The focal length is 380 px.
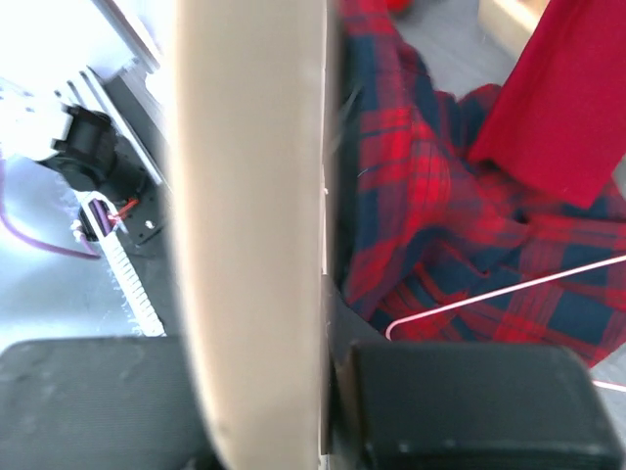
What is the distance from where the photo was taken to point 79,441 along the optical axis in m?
0.030

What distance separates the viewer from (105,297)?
529 millimetres

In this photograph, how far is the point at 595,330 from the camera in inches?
13.80

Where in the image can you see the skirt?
(430, 215)

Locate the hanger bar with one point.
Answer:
(249,196)

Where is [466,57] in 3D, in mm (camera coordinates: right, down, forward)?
(201, -235, 504)

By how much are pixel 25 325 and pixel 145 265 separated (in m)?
0.207

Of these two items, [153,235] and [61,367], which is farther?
[153,235]

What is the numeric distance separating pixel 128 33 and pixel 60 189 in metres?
0.279

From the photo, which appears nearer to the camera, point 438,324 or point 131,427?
point 131,427

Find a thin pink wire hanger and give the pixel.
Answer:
(509, 290)

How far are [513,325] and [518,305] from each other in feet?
0.068

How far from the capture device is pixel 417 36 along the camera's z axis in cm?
53.6

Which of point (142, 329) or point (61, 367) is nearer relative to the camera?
point (61, 367)

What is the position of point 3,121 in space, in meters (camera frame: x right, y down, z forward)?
(-0.317, -0.115, 0.387)

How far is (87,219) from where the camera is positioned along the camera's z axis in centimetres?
58.5

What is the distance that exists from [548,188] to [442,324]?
16.9cm

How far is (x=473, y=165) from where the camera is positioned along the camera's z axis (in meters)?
0.338

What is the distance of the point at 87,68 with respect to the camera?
714mm

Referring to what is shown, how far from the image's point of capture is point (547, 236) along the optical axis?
0.386m
